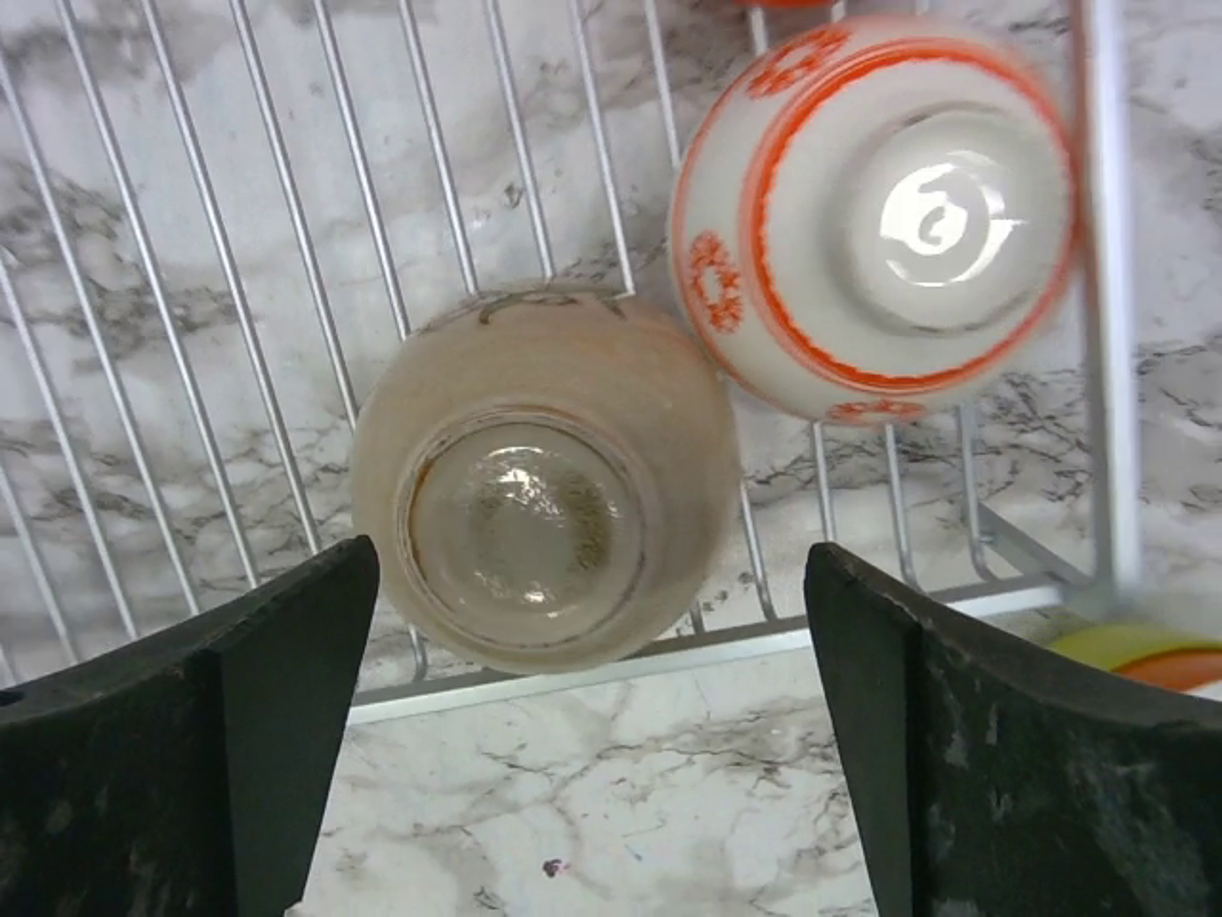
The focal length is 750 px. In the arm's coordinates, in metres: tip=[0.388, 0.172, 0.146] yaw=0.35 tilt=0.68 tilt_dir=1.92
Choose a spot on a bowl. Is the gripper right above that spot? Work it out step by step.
Bowl: pixel (871, 230)
Where the gripper would land: (592, 526)
Offset right in the picture ≈ 0.062 m
Offset up in the picture ≈ 0.065 m
Picture right, in the arm's axes = (cos(yaw), sin(yaw)) = (cos(0.35), sin(0.35)) = (0.939, 0.343)
Picture up, in the arm's axes = (-sin(yaw), cos(yaw)) = (-0.343, 0.939)
Move = offset right × picture right + offset up × picture up = 0.062 × (0.939, 0.343) + 0.065 × (-0.343, 0.939) = (0.036, 0.082) m
Goal = tip + move = (0.388, 0.172) + (0.036, 0.082) = (0.424, 0.254) m
Distance to move = √(0.036² + 0.082²) = 0.090 m
Lined up (within 0.02 m)? 0.090 ≥ 0.02, so no
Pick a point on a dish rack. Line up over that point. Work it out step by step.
Dish rack: pixel (1045, 581)
Where the gripper would land: (592, 526)
Offset right in the picture ≈ 0.133 m
Offset up in the picture ≈ -0.032 m
Picture right, in the arm's axes = (cos(yaw), sin(yaw)) = (cos(0.35), sin(0.35)) = (0.939, 0.343)
Picture up, in the arm's axes = (-sin(yaw), cos(yaw)) = (-0.343, 0.939)
Move = offset right × picture right + offset up × picture up = 0.133 × (0.939, 0.343) + (-0.032) × (-0.343, 0.939) = (0.136, 0.016) m
Goal = tip + move = (0.388, 0.172) + (0.136, 0.016) = (0.524, 0.188) m
Distance to move = √(0.136² + 0.016²) = 0.137 m
Lined up before the move (within 0.02 m)? 0.137 ≥ 0.02, so no
